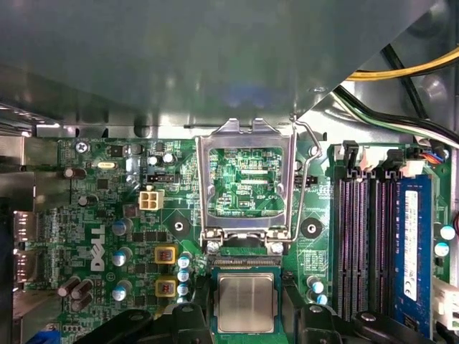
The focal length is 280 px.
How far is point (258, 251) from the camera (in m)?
0.159
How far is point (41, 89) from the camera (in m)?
0.099
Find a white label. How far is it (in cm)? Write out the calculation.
Position in the image: (410, 279)
Edge pixels: (410, 298), (411, 190)
Size in pixels = sqrt((411 - 410)**2 + (298 - 190)**2) = 108 px
Physical size ~ 5.4 cm
Depth = focal length * physical size / size in pixels = 280 * 5.4 / 108 = 14.0 cm
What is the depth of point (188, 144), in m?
0.162
